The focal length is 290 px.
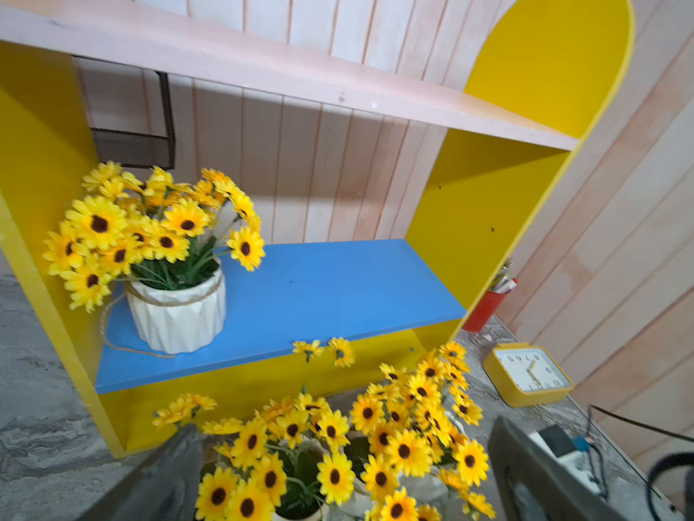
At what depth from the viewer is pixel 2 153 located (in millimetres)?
163

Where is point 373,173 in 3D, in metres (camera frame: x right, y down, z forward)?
(0.060, -0.187, 0.680)

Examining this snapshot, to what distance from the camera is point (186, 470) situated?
8.0 cm

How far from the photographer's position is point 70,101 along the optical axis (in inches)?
10.36

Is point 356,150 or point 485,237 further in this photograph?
point 356,150

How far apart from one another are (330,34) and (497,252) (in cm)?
42.9

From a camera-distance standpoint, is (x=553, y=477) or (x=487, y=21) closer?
(x=553, y=477)

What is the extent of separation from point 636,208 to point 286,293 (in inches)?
26.08

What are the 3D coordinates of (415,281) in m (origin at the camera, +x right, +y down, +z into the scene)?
(0.117, 0.035, 0.502)

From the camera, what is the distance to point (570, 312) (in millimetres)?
658

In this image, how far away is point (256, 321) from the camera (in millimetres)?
360

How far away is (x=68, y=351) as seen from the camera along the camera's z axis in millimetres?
231

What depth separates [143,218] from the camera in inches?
9.64

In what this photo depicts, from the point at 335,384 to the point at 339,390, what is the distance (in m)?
0.011

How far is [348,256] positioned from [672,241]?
22.43 inches

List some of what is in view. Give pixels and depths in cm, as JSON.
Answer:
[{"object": "blue board", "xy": [319, 288], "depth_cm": 43.0}]

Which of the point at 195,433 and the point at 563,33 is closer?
the point at 195,433

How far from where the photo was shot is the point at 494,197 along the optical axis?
42.2 cm
